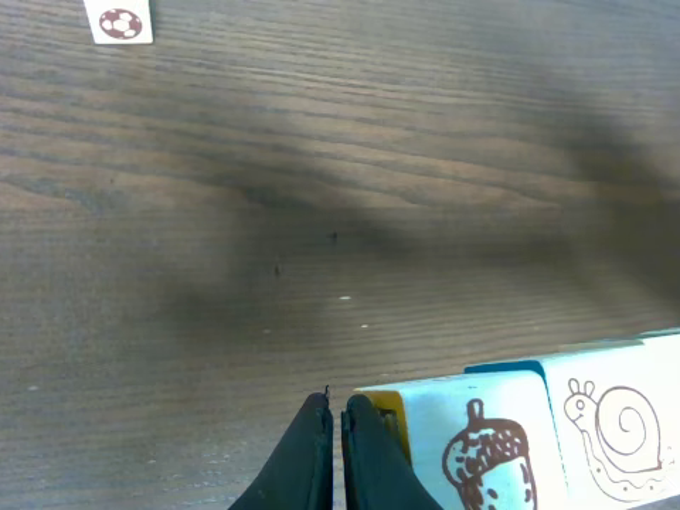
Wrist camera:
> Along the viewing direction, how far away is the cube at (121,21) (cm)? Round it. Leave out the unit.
25
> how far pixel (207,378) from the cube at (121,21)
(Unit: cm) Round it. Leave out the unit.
20
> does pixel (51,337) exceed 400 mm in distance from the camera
No
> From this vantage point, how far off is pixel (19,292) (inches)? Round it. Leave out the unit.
8
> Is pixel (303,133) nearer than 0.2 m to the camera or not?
No
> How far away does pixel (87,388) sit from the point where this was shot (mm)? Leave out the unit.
198
